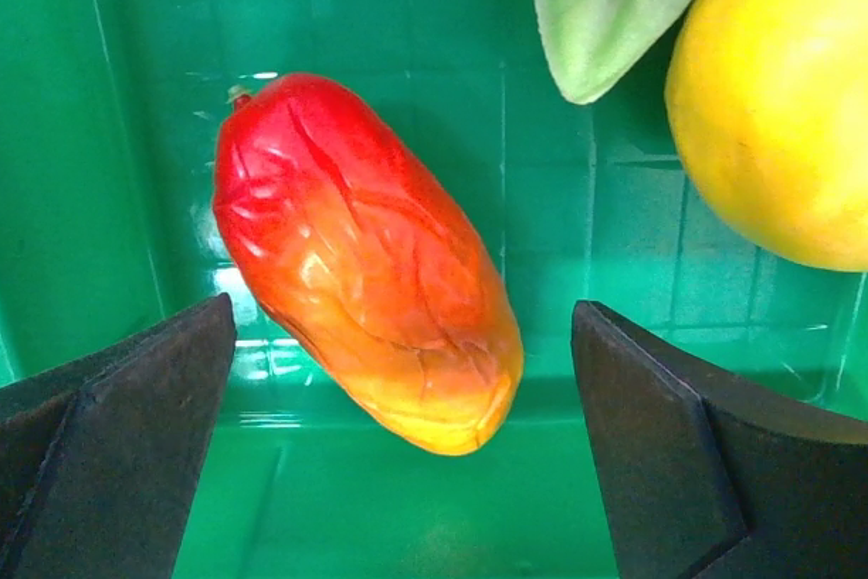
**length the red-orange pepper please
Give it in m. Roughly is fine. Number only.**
0.10

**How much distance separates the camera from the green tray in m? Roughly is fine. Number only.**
0.15

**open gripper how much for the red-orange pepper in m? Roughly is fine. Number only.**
0.05

